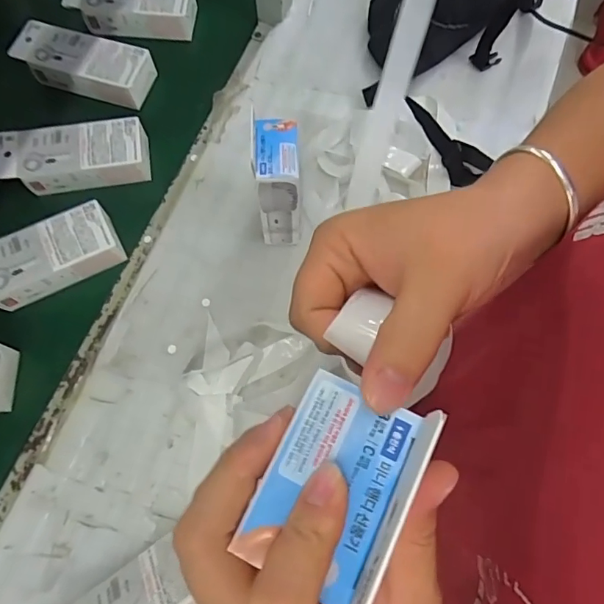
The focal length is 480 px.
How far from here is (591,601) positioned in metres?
0.159

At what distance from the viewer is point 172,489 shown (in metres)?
0.509

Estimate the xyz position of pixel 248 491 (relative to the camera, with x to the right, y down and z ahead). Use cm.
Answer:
(-1.8, 6.4, 16.4)

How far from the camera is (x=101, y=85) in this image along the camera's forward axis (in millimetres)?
650

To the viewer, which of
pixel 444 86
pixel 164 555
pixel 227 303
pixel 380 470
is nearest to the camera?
pixel 380 470

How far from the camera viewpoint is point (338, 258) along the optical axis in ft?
0.650

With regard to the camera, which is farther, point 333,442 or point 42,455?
point 42,455

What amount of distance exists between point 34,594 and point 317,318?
47.6 cm

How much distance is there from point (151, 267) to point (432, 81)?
462 mm

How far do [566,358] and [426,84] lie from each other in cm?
57.1

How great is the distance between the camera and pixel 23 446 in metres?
0.533

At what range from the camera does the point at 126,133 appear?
609mm

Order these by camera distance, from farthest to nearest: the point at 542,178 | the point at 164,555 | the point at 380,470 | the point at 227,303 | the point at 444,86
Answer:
the point at 444,86
the point at 227,303
the point at 164,555
the point at 542,178
the point at 380,470

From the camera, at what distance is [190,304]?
0.574m

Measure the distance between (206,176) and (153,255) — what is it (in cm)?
12.3

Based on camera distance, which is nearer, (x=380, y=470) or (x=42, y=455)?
(x=380, y=470)

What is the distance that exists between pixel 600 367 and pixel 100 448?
19.26 inches

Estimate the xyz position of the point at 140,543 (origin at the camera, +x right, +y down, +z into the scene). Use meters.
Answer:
(-0.163, 0.245, 0.492)

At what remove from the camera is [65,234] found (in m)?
0.561

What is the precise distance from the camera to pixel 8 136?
0.609 meters

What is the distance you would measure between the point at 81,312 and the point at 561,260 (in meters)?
0.540

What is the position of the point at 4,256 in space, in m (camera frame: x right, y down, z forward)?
(-0.339, -0.052, 0.557)
